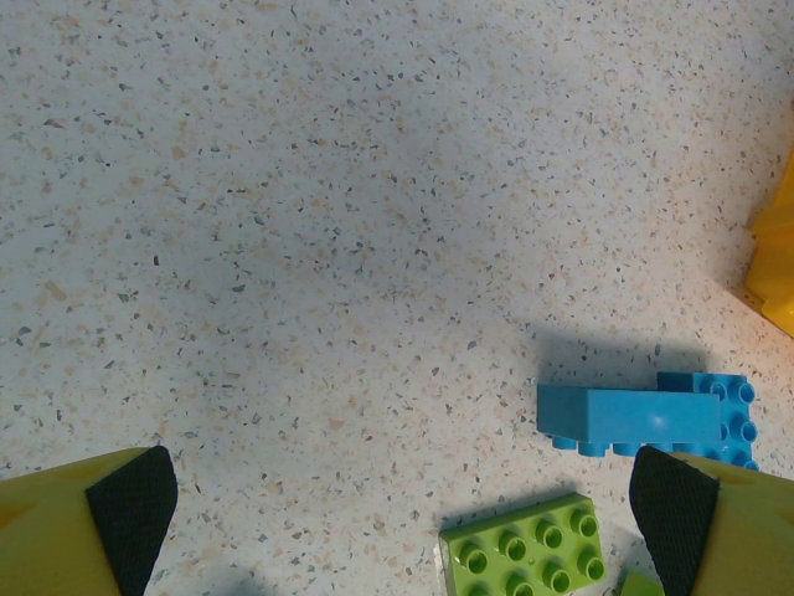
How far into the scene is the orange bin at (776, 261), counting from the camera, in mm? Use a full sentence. From the viewpoint of this photo, the orange bin at (776, 261) is 228 millimetres away.
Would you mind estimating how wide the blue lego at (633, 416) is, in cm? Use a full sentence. The estimated width of the blue lego at (633, 416) is 2.5 centimetres.
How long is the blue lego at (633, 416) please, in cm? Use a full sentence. The longest visible dimension of the blue lego at (633, 416) is 6.9 centimetres.
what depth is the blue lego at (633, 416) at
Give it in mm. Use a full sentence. Along the camera's viewing axis, the blue lego at (633, 416) is 175 millimetres out.
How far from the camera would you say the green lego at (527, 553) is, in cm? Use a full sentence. From where the picture was taken, the green lego at (527, 553) is about 17.4 centimetres away.
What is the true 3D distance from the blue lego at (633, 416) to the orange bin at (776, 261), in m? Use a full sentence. The distance separating the blue lego at (633, 416) and the orange bin at (776, 261) is roughly 0.124 metres.
